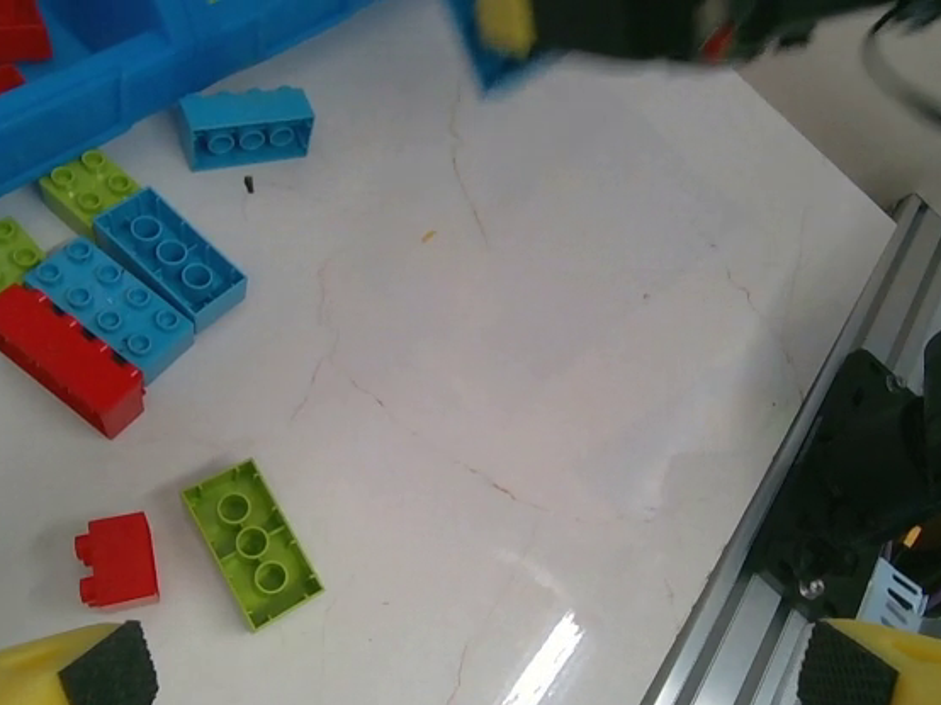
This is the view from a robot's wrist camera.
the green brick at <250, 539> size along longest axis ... 2.5 in
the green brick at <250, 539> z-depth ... 10.6 in
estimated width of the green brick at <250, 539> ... 1.2 in
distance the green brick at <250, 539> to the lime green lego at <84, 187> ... 7.0 in
